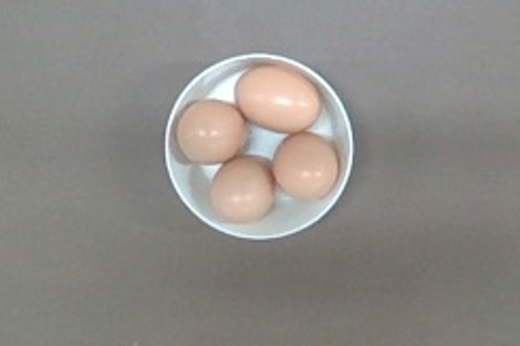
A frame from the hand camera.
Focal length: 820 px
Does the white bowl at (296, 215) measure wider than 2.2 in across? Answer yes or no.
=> Yes.
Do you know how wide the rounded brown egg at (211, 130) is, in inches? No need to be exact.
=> 2 in.
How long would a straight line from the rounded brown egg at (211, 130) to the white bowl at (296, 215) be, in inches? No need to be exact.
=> 3 in.
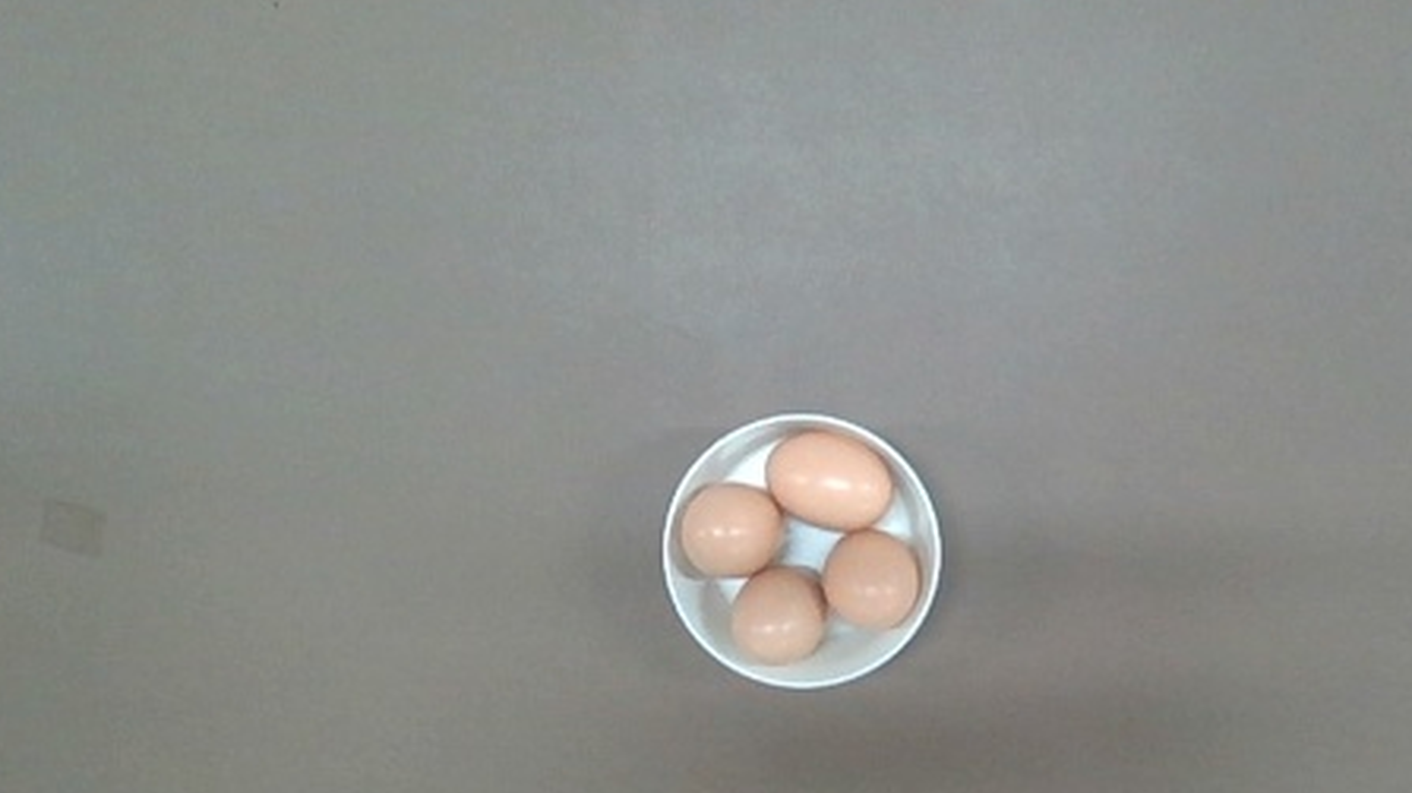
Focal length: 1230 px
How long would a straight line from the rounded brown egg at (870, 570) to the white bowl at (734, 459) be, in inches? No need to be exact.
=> 3 in.
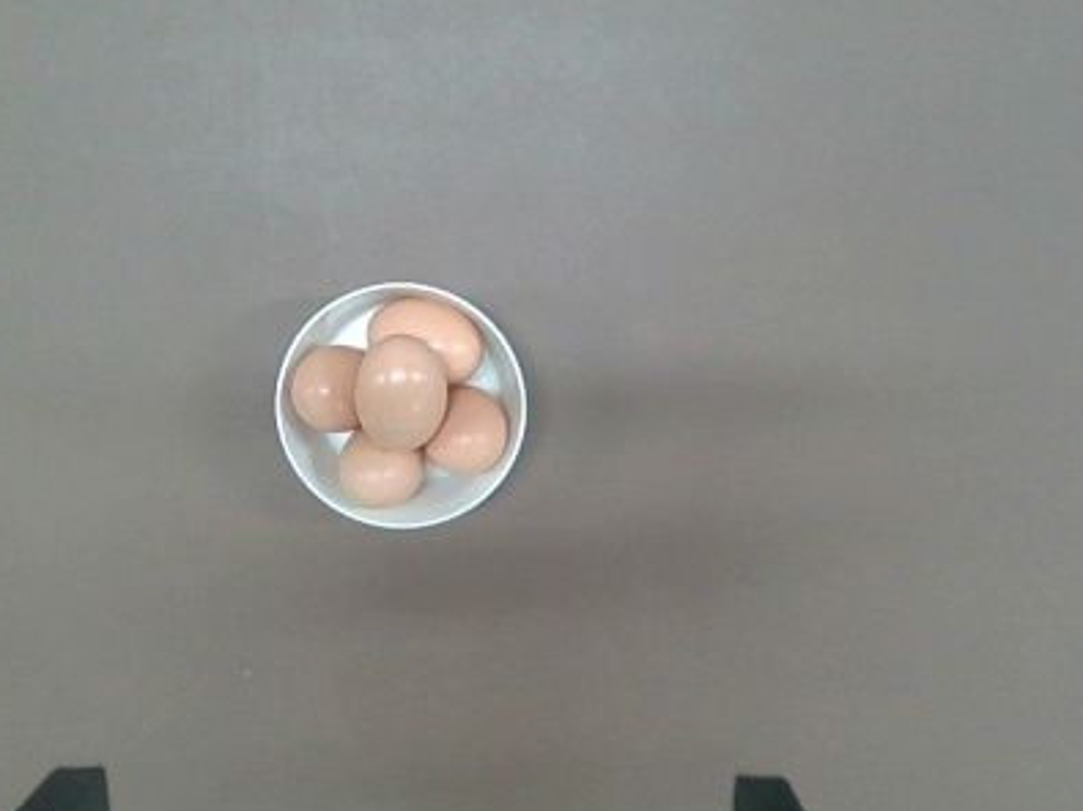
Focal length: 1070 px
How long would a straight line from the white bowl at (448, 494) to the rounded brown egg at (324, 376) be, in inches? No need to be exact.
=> 3 in.
